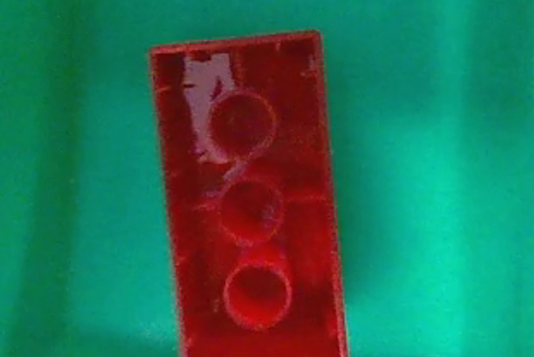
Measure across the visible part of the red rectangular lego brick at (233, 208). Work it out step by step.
Physical size ~ 3.0 cm
Endpoints: (169, 214), (332, 201)
Apparent size = sqrt((332 - 169)**2 + (214 - 201)**2) = 164 px
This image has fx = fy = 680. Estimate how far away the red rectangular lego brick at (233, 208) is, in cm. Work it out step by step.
Distance = focal length * physical size / apparent size = 680 * 3.0 / 164 = 12.4 cm
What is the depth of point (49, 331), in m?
0.142
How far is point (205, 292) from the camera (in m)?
0.131
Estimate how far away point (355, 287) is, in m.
0.147
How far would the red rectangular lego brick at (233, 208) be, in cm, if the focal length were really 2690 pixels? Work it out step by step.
Distance = focal length * physical size / apparent size = 2690 * 3.0 / 164 = 49.2 cm
